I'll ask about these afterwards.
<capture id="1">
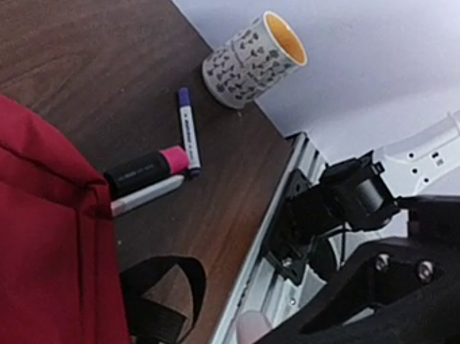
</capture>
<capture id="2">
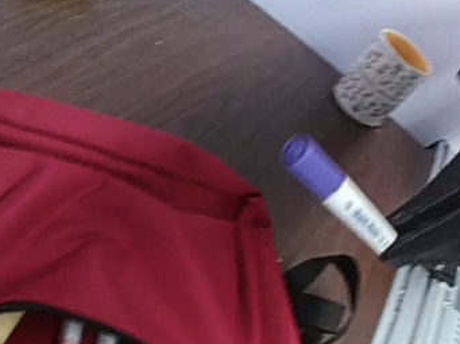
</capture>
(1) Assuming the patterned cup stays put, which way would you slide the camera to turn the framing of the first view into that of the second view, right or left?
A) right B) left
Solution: B
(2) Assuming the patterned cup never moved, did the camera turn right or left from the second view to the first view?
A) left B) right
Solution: B
